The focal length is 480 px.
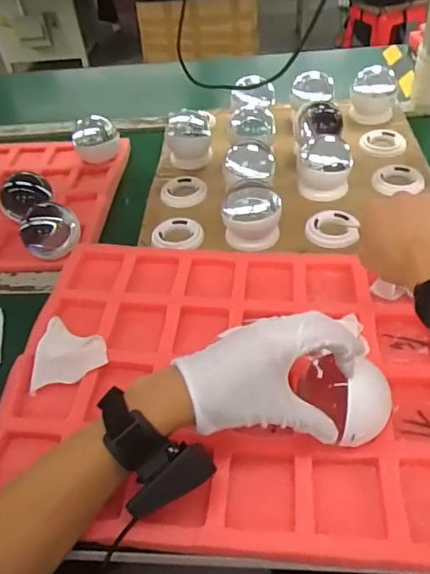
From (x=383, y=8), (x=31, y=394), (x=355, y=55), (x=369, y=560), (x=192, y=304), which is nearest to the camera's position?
(x=369, y=560)

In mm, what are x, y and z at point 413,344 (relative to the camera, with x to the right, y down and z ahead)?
(203, 59, 499)

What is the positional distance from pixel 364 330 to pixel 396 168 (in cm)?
33.1

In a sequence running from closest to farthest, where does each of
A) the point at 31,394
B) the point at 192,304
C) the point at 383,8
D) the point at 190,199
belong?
the point at 31,394 → the point at 192,304 → the point at 190,199 → the point at 383,8

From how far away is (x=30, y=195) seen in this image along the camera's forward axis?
672mm

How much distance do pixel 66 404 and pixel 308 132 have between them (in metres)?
0.53

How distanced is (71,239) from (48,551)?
0.38 m

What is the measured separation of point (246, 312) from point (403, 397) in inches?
6.90

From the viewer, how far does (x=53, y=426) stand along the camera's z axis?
17.89 inches

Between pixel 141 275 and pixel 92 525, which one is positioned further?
pixel 141 275

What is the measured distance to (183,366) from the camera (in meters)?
0.39

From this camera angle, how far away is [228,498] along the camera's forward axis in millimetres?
397

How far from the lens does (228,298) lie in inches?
21.55

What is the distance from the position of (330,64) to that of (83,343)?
163.2 centimetres

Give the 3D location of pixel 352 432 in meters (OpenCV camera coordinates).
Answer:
(0.110, 0.116, 0.390)

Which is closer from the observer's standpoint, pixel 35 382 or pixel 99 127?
pixel 35 382

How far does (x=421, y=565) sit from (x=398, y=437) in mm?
99

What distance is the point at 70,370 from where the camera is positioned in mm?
478

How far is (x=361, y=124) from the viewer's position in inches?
33.96

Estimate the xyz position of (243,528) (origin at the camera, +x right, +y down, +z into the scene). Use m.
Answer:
(0.022, 0.187, 0.379)

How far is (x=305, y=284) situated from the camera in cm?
54.8

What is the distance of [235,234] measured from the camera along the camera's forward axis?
611mm

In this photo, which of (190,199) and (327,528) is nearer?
(327,528)
